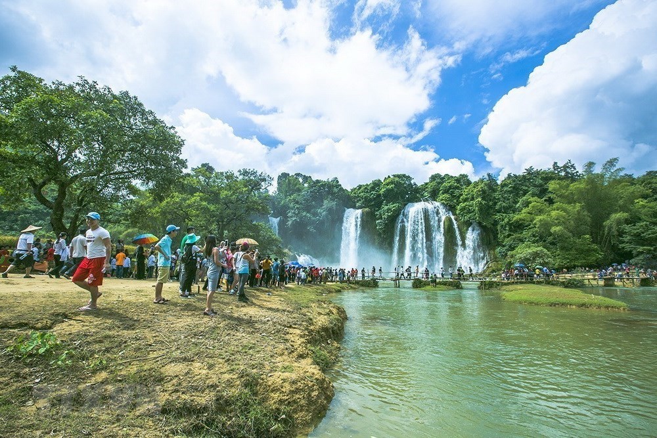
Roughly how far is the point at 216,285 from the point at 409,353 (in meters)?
4.80

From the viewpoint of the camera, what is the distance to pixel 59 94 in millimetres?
14453

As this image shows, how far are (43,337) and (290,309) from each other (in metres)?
5.70

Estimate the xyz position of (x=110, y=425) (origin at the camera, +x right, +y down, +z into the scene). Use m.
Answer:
(-2.01, 1.91, 2.98)

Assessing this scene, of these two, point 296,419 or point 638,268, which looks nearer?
point 296,419

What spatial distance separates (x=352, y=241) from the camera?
47.7 meters

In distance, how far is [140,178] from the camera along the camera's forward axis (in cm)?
1596

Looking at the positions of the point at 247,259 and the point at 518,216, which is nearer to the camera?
the point at 247,259

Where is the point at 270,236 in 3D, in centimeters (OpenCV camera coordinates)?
(-561, 165, 3114)

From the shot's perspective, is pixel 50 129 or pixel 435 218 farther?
pixel 435 218

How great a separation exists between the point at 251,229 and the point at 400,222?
22.8 m

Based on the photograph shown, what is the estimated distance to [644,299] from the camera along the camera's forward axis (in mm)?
20406

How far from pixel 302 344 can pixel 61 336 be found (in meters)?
3.69

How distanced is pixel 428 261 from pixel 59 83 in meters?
38.7

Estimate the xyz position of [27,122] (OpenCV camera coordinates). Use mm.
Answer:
(-11271, -3621, 12094)

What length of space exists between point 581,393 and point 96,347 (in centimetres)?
753

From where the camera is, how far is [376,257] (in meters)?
48.6

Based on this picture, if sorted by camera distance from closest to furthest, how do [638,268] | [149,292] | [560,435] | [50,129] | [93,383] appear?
1. [93,383]
2. [560,435]
3. [149,292]
4. [50,129]
5. [638,268]

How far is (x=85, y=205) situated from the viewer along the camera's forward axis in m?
15.4

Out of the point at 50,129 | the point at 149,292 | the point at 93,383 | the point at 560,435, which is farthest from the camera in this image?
the point at 50,129

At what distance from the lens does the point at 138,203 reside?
19.0 m

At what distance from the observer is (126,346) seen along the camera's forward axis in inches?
167

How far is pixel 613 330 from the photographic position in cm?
1077
